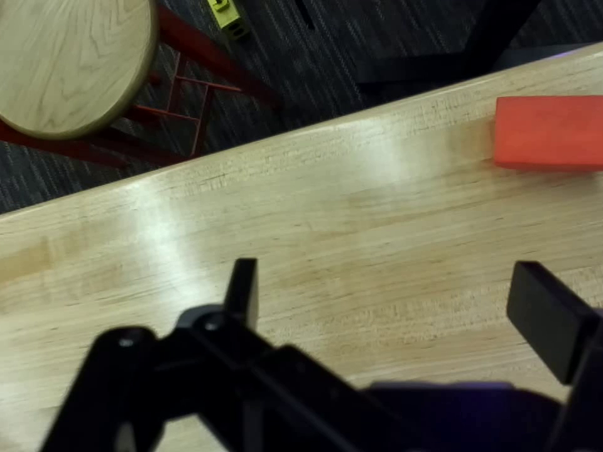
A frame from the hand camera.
Query: For this image, determine the depth of the spot at column 119, row 336.
Result: Close to 10.3 centimetres.
Query: If I'm looking through this camera, how far away is the spot at column 179, row 429?
Result: 34.1 centimetres.
Query: Please tell me the depth of the spot at column 325, row 85 as seen from the camera.
Result: The camera is 135.2 centimetres from the spot at column 325, row 85.
Query: Give me the direct distance from the spot at column 242, row 204 to the spot at column 490, row 148.
Result: Around 17.2 centimetres.
Query: What's the camera depth reading for the spot at column 552, row 228?
Result: The spot at column 552, row 228 sits about 29.0 centimetres away.
Query: What's the range from the camera to the spot at column 330, row 272?
Result: About 32.1 centimetres.
Query: Estimate the real-world distance between the spot at column 552, row 228 and the spot at column 330, row 272.
Result: They're about 14.4 centimetres apart.
Query: How far is the spot at column 490, row 148 from where the picture was taken?
Result: 29.6 centimetres, roughly.
